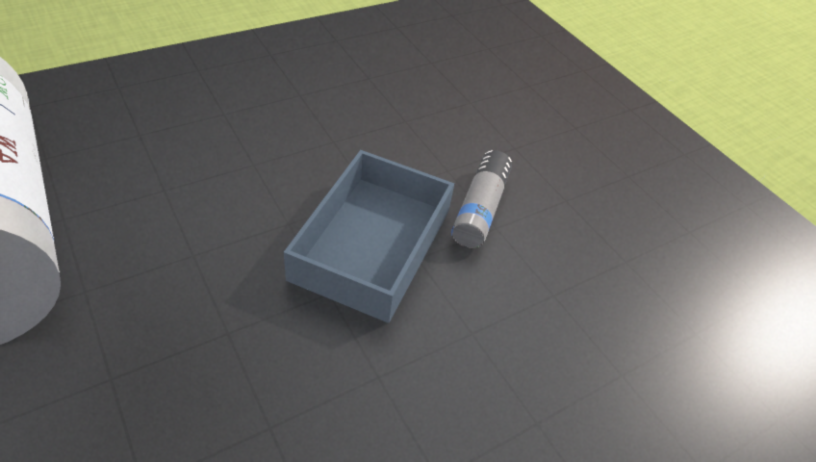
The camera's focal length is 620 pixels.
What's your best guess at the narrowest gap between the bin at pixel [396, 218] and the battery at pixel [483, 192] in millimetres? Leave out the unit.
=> 5
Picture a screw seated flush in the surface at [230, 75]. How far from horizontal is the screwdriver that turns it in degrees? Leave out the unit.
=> 90
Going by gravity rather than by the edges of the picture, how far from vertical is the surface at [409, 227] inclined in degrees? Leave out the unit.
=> 90
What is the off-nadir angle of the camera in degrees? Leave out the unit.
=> 42
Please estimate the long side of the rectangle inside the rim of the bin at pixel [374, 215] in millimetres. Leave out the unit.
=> 62
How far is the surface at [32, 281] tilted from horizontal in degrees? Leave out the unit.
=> 90
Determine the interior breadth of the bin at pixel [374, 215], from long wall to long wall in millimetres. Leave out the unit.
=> 40
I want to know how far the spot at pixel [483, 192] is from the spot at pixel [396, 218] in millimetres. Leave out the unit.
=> 39
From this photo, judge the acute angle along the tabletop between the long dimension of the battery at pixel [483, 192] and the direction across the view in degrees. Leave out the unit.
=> 70
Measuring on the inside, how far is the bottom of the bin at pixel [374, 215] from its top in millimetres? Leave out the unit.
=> 16
